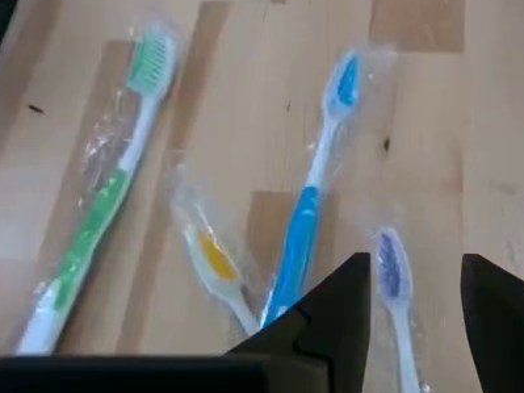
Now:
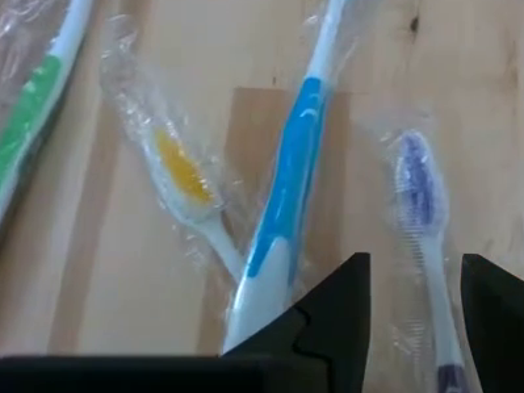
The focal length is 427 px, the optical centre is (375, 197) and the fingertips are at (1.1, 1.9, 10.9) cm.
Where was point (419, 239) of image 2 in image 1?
[391, 309]
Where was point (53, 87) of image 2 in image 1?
[119, 192]
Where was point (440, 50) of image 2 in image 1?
[406, 163]
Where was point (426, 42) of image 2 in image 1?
[395, 158]
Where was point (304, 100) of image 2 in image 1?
[303, 203]
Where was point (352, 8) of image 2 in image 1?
[340, 134]
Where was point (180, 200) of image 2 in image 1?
[213, 279]
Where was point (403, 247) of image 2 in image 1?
[379, 315]
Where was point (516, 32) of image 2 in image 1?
[462, 148]
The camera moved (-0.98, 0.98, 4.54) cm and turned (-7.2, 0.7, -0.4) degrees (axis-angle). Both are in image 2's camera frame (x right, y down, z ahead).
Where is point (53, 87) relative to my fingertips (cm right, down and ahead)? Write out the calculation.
Same point in image 1: (119, 192)
Lens distortion: small
Without the rotation = (119, 192) rotated by (7.2, -0.7, 0.4) degrees = (110, 136)
Disparity in x = 110 - 53 = 57 px
Pixels from centre = 110 - 375 = -265 px
Depth = (focal length * move right - pixels from centre * move ahead) / disparity = (427 * (-0.98) - (-265) * 4.54) / 57 = (-418.46 - (-1203.1)) / 57 = 784.64 / 57 = 13.8 cm
Right of the camera: about -10.6 cm
Down from the camera: about -3.6 cm
Offset = (right, down, depth) - fingertips = (-10.6, -3.6, 13.8) - (1.1, 1.9, 10.9) = (-11.7, -5.5, 2.9) cm
Between the fingers? no
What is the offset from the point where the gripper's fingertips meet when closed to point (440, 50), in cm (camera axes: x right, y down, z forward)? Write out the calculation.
Same point in image 1: (406, 163)
Lens distortion: small
Without the rotation = (406, 163) rotated by (7.2, -0.7, 0.4) degrees = (402, 108)
Disparity in y = 108 - 50 = 58 px
Pixels from centre = 108 - 197 = -89 px
Depth = (focal length * move down - pixels from centre * move ahead) / disparity = (427 * 0.98 - (-89) * 4.54) / 58 = (418.46 - (-404.06)) / 58 = 822.52 / 58 = 14.2 cm
Right of the camera = (x - centre x) * depth / focal length = (440 - 375) * 14.2 / 427 = 2.2 cm
Down from the camera = (y - centre y) * depth / focal length = (50 - 197) * 14.2 / 427 = -4.9 cm
Offset = (right, down, depth) - fingertips = (2.2, -4.9, 14.2) - (1.1, 1.9, 10.9) = (1.1, -6.8, 3.3) cm
Between the fingers? no
